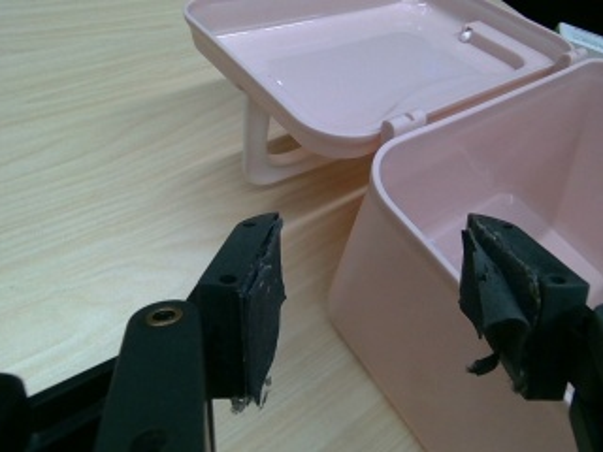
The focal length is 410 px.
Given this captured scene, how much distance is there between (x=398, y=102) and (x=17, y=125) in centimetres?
26.9

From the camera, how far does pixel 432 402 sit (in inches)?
7.30

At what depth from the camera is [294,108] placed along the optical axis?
186mm

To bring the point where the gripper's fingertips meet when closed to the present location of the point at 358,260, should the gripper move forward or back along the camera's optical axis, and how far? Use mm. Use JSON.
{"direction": "forward", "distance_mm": 77}

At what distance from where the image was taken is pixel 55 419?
6.6cm

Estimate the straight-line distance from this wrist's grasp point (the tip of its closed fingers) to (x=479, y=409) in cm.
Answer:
9.6

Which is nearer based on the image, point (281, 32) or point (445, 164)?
point (445, 164)

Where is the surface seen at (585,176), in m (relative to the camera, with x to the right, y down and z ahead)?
(0.204, -0.036, 0.275)

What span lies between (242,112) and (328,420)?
248 millimetres

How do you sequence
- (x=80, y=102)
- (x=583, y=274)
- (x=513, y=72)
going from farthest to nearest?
1. (x=80, y=102)
2. (x=583, y=274)
3. (x=513, y=72)

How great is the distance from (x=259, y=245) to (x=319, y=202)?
0.221 m

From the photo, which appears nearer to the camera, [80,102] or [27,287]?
[27,287]

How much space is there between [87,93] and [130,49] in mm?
66

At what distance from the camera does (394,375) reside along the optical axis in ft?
0.677

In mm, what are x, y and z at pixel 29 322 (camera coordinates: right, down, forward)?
(-145, 52, 231)

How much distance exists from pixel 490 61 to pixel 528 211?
12.6 centimetres

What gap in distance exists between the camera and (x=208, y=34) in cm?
22.5

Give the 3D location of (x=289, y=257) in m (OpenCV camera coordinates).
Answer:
(-0.007, 0.021, 0.275)

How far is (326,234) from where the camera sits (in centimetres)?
29.0

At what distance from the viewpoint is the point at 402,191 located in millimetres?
211

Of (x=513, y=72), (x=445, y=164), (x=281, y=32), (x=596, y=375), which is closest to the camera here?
(x=596, y=375)

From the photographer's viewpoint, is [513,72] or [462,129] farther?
[513,72]

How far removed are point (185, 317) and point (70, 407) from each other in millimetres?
22

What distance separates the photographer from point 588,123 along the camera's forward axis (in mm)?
258

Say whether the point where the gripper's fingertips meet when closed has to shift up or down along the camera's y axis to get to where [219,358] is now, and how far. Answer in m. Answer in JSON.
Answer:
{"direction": "down", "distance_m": 0.018}

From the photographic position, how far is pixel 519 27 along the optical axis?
0.905 ft

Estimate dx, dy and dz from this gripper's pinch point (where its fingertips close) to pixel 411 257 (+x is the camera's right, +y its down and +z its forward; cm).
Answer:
(2.1, 0.5, 4.0)
